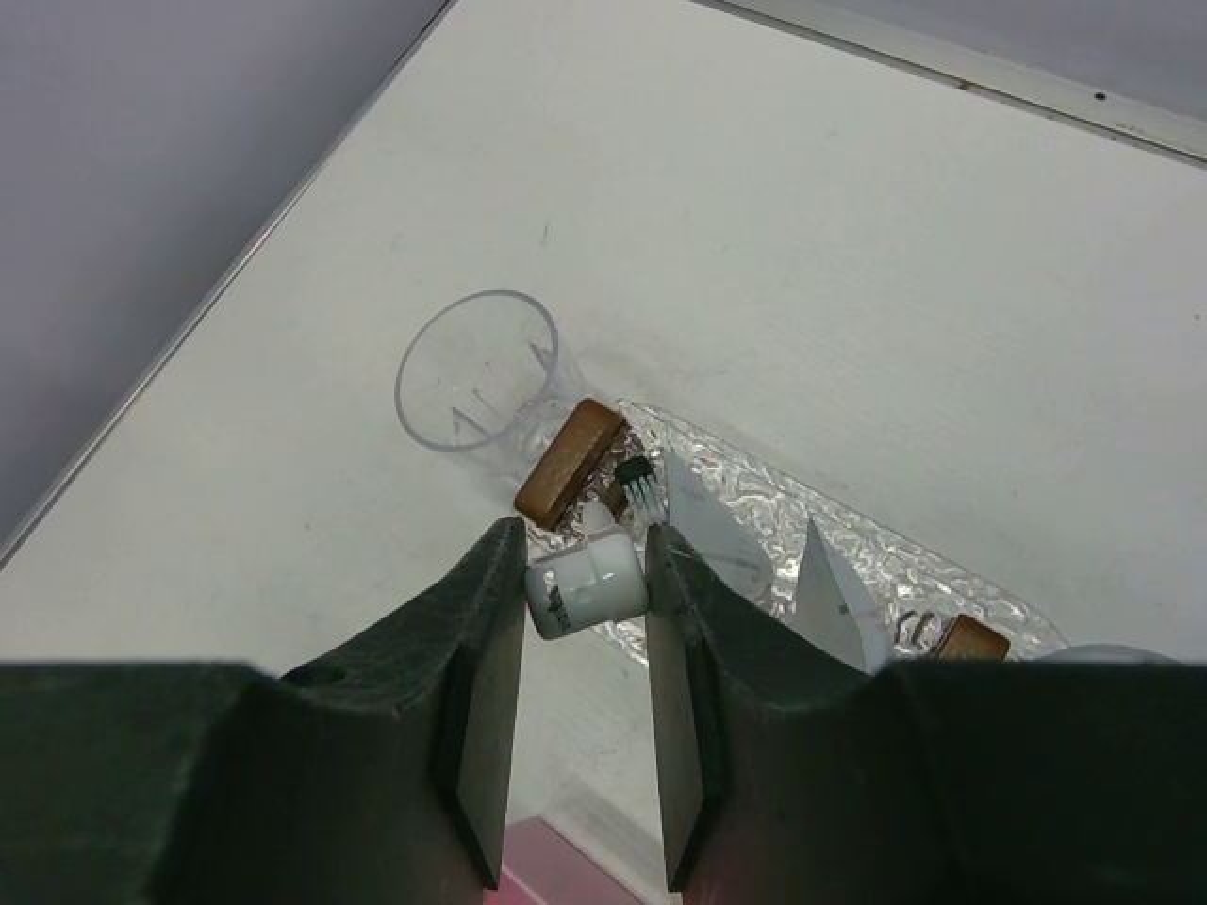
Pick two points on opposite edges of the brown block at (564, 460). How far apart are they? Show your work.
Actual size ≈ 2.1 cm
Edge pixels: (547, 449), (587, 476)
Apparent size = √((587 − 547)² + (476 − 449)²) = 48 px
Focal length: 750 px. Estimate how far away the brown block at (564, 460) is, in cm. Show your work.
Depth = focal length × actual size ÷ apparent size = 750 × 2.1 ÷ 48 = 32.8 cm
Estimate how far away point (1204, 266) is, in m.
0.351
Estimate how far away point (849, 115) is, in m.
0.431
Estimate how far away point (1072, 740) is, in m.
0.031
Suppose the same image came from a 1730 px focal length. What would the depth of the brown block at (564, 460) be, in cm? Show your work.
Depth = focal length × actual size ÷ apparent size = 1730 × 2.1 ÷ 48 = 75.7 cm
